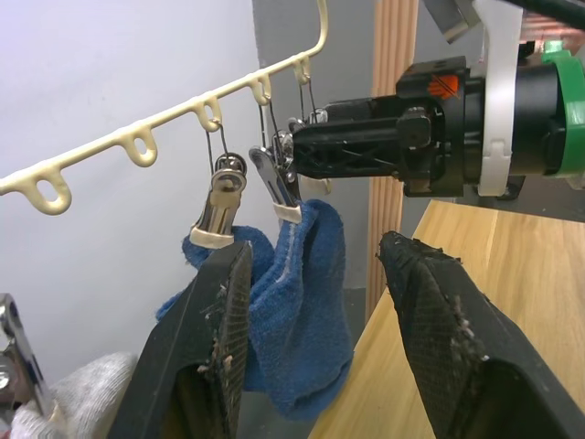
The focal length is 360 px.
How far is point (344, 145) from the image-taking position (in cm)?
15.5

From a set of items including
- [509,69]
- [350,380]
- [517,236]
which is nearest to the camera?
[509,69]

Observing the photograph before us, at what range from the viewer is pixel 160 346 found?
2.48 inches

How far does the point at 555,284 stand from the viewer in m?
0.376

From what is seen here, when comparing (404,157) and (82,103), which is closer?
(404,157)

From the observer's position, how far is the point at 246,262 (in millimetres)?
90

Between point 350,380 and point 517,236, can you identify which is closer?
point 350,380

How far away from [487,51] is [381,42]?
0.462m

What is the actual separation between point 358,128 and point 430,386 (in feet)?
0.354

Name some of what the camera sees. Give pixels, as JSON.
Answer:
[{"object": "blue socks", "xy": [302, 302]}]

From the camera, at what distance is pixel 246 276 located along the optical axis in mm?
89

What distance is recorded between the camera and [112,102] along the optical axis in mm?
621

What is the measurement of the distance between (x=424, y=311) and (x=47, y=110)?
2.079 feet

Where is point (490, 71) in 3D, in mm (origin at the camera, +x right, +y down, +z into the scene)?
(75, -55, 133)

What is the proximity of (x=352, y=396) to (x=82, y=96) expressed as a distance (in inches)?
23.13

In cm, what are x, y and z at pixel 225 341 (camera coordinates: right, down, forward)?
(-1.2, 2.2, 6.5)

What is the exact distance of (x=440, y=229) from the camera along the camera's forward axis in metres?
0.489

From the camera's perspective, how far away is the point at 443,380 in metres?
0.066
